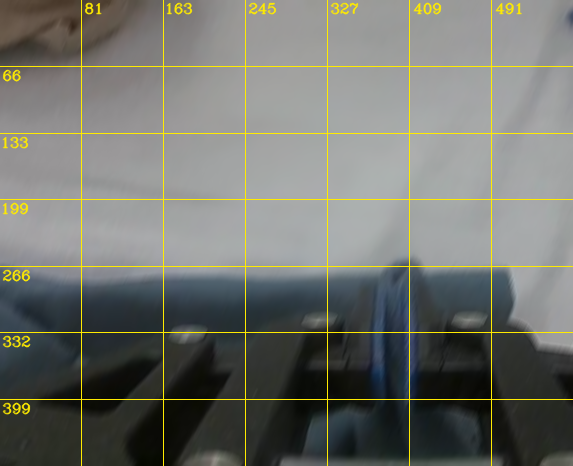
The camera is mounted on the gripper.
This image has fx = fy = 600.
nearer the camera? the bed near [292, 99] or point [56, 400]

point [56, 400]

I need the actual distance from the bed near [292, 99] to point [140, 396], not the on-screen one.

17.1 centimeters

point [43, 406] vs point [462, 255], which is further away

point [462, 255]

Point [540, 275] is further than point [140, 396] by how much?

12.8 centimeters

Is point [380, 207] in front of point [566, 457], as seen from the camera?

no

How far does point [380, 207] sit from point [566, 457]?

15.6 centimeters

